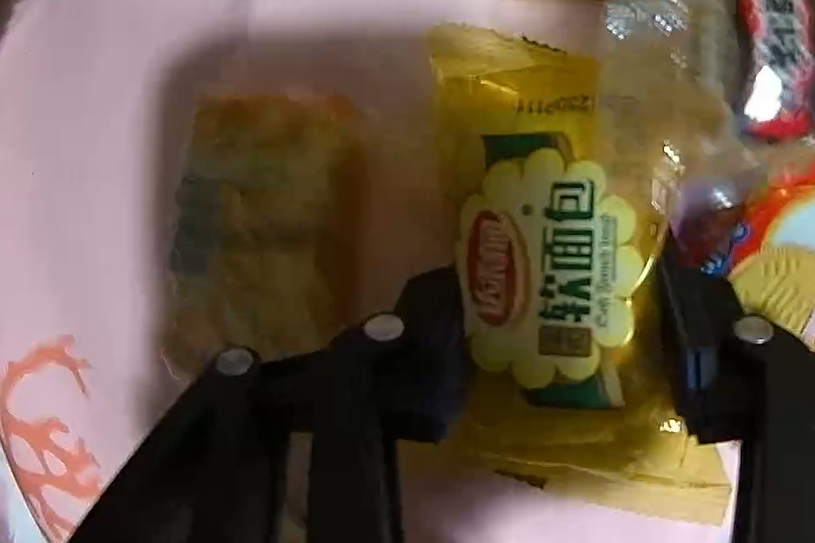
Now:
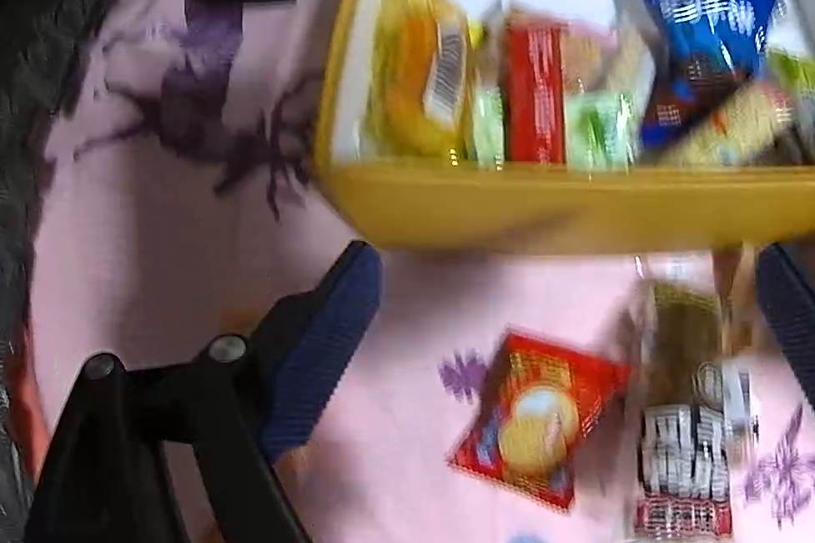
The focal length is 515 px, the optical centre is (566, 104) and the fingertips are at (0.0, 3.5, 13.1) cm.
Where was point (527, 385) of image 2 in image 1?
[800, 193]
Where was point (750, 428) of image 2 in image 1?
out of view
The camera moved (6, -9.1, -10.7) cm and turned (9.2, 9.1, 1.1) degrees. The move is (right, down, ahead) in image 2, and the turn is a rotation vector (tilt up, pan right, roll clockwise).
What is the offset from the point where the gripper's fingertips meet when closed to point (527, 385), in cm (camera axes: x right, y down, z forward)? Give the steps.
Same point in image 1: (800, 193)
Lens distortion: too large to triangulate
Depth by eye ≈ 21.8 cm
Right of the camera ≈ -1.8 cm
Down from the camera ≈ 13.4 cm
From the fingertips = (right, down, depth) - fingertips = (-1.8, 13.4, 21.8) - (0.0, 3.5, 13.1) = (-1.8, 9.9, 8.7) cm
Between the fingers? no
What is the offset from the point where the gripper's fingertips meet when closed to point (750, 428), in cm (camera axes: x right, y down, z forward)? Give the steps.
Same point in image 1: out of view, so can't triangulate
Depth by eye ≈ 22.8 cm
Right of the camera ≈ 10.1 cm
Down from the camera ≈ 17.8 cm
From the fingertips = (right, down, depth) - fingertips = (10.1, 17.8, 22.8) - (0.0, 3.5, 13.1) = (10.1, 14.3, 9.7) cm
Between the fingers? no
